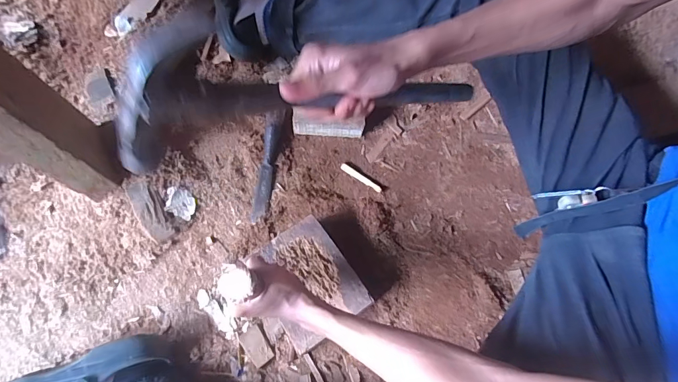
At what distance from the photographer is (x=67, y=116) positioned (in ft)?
1.98

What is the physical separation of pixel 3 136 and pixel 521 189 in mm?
776

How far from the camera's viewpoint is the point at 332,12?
662mm

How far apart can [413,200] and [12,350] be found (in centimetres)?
73.2

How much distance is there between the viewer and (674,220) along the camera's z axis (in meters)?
0.37

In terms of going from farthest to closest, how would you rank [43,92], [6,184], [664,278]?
[6,184]
[43,92]
[664,278]

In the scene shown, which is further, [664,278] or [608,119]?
[608,119]

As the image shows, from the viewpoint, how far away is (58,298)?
65.9 cm

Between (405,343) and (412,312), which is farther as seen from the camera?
(412,312)

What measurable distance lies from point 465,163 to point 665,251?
366 mm

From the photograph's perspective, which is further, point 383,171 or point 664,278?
point 383,171

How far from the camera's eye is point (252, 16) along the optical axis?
0.73 metres

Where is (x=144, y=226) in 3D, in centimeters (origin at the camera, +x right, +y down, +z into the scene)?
(-33.3, 6.2, 65.1)

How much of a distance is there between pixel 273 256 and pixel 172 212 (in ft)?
0.66

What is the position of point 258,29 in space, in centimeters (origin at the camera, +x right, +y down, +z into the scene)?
(-15.1, -30.6, 72.6)

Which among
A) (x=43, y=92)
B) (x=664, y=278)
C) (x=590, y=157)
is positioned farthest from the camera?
(x=43, y=92)

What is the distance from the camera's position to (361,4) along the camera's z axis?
2.112 ft

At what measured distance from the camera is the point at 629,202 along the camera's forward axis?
1.359 feet

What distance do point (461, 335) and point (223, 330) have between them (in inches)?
15.43

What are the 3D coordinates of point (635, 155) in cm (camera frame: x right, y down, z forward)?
(36.6, -4.3, 45.5)

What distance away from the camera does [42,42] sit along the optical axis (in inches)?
34.78

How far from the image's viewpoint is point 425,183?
0.70 m

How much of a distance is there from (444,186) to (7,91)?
654 mm
